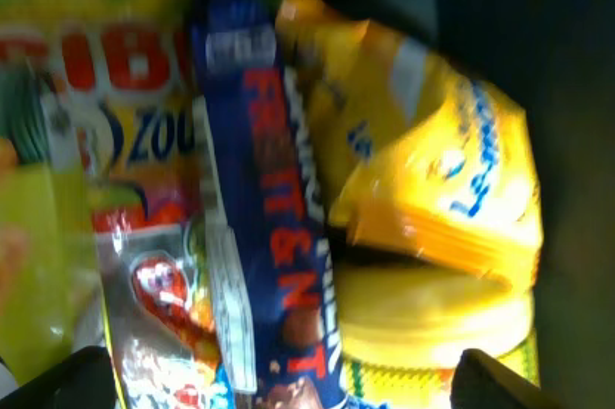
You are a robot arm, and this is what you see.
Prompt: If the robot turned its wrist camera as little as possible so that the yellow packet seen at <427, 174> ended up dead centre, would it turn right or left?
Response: right

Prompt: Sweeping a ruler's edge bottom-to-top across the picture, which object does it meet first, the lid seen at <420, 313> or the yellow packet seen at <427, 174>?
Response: the lid

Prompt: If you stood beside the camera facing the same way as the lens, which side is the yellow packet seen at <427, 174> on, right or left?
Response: right

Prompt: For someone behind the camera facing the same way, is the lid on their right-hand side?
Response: yes

